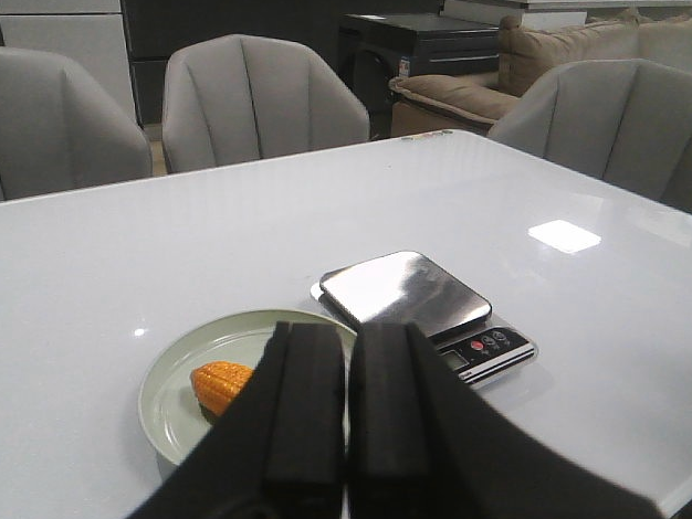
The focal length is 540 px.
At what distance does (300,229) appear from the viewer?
75.5 centimetres

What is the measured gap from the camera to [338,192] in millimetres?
870

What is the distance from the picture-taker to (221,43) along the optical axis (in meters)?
1.233

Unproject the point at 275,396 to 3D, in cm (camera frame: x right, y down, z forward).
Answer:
(-1.1, 2.2, 8.8)

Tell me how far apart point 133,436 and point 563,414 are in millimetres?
355

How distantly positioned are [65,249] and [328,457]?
705 millimetres

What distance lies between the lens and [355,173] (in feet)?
3.094

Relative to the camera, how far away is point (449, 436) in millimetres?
76

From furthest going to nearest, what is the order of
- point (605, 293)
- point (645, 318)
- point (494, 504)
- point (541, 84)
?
1. point (541, 84)
2. point (605, 293)
3. point (645, 318)
4. point (494, 504)

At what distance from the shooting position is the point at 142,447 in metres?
0.428

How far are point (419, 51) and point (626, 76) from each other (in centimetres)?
105.3

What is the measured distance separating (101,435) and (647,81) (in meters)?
1.186

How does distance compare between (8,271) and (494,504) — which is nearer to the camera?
(494,504)

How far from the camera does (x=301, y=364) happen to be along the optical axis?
3.84 inches

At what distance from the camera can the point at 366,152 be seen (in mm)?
1042

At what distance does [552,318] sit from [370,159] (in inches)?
20.46

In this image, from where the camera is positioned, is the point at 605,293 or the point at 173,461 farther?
the point at 605,293

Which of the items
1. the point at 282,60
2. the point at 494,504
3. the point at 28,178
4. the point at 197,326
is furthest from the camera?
the point at 282,60

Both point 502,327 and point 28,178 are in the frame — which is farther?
point 28,178

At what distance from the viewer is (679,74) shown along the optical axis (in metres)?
1.067

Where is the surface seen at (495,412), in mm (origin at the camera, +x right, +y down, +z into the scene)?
(23, 23, 84)

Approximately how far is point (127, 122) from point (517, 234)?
30.03 inches

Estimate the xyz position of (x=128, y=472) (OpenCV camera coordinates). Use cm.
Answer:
(-15.9, 15.6, 40.9)
